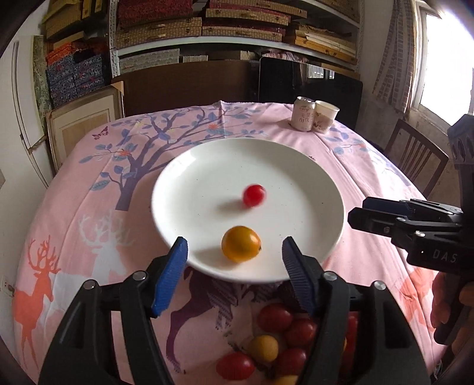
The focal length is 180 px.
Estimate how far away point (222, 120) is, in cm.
46.9
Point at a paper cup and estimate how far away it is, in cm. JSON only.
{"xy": [325, 115], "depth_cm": 42.9}
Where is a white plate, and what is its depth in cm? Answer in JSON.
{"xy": [196, 198], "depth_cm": 25.3}
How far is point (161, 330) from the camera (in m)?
0.131
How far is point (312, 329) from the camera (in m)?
0.119
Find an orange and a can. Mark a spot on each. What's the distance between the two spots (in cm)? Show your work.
Orange: pixel (240, 243), depth ≈ 16.3 cm
Can: pixel (303, 106), depth ≈ 42.0 cm
Difference across the image ≈ 33.4 cm
Depth difference = 42.0 − 16.3 = 25.7 cm
Total distance = √(difference across the image² + depth difference²) = √(33.4² + 25.7²) = 42.1 cm
